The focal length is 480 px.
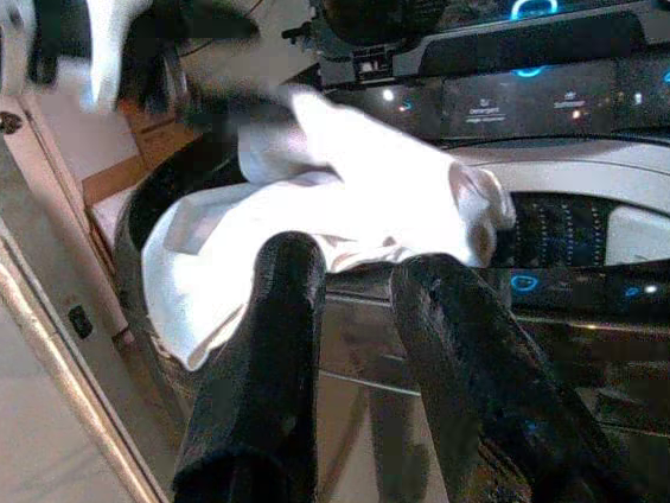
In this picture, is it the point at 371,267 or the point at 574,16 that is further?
the point at 574,16

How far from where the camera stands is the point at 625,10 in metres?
0.44

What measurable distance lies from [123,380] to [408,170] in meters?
0.35

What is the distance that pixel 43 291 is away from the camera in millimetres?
389

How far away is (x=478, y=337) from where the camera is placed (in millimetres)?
69

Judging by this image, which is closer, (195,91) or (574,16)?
(195,91)

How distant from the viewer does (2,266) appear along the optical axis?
37.1 cm

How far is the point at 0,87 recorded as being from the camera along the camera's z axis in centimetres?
21.4

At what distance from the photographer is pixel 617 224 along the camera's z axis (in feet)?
1.76

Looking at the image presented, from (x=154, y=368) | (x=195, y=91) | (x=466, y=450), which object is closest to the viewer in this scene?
(x=466, y=450)

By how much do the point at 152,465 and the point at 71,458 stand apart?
0.275ft

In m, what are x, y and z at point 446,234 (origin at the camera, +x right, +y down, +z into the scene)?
(0.061, -0.010, 0.267)

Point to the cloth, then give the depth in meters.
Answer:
(338,186), 0.293 meters

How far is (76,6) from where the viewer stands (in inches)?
8.15

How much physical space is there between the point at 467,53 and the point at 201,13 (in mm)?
347

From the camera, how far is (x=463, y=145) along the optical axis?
1.836 feet

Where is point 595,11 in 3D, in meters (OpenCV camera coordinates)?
(0.245, -0.225, 0.449)

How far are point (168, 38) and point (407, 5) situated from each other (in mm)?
360
